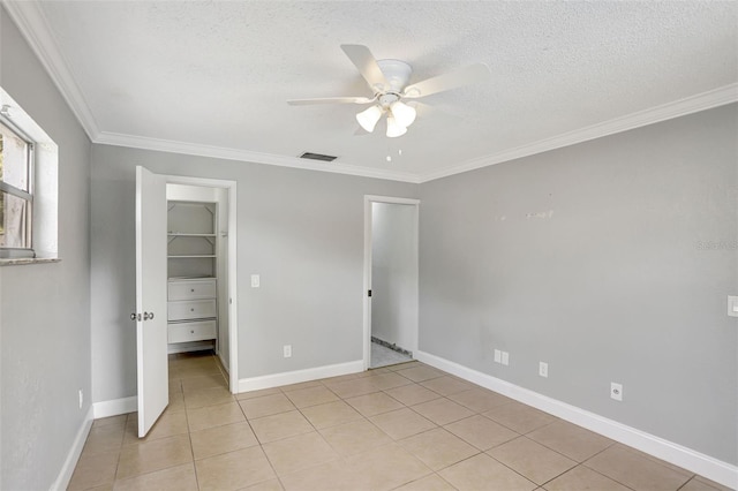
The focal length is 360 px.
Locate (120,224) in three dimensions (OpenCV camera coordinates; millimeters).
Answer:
(-2150, -185, 3154)

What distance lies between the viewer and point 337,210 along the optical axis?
13.7 feet

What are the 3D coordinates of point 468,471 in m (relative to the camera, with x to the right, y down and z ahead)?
(0.65, 1.47, 2.36)

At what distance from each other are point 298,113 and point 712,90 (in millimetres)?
2589

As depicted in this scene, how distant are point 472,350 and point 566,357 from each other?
3.45 feet

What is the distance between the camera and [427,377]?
4.12 metres

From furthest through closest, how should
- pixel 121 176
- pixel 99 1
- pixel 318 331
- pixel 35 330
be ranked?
1. pixel 318 331
2. pixel 121 176
3. pixel 35 330
4. pixel 99 1

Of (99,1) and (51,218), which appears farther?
(51,218)

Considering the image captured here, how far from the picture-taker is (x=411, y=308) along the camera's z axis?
4812mm

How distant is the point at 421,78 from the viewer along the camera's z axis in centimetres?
205

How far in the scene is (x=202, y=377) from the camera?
13.4 feet

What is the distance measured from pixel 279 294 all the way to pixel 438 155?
219 centimetres

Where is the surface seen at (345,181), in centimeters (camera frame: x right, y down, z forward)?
(-27, -74, 423)

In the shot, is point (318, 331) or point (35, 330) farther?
point (318, 331)

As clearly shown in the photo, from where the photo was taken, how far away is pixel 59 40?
1.69 metres

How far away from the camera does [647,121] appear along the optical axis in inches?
101

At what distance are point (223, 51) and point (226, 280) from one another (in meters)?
2.94

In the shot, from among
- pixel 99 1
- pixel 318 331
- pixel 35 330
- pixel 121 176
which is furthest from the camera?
pixel 318 331

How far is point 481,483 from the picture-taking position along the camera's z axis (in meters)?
2.24

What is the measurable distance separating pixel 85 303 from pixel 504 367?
371 cm

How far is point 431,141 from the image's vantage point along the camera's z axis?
10.5 feet

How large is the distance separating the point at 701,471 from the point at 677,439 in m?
0.19

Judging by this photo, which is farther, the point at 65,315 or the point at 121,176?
the point at 121,176
